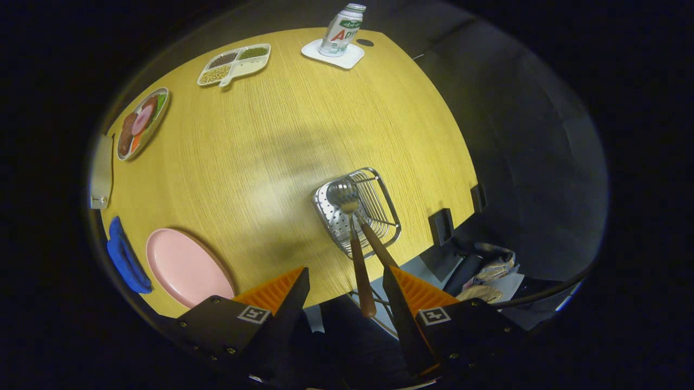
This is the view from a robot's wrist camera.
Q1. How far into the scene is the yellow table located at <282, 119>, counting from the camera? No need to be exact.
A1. about 26 cm

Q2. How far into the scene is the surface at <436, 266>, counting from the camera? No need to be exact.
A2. about 129 cm

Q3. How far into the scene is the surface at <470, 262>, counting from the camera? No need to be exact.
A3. about 94 cm

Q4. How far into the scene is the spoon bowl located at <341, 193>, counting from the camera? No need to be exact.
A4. about 26 cm

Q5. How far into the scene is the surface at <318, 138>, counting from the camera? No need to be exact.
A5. about 28 cm

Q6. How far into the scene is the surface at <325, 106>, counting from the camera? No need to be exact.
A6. about 28 cm

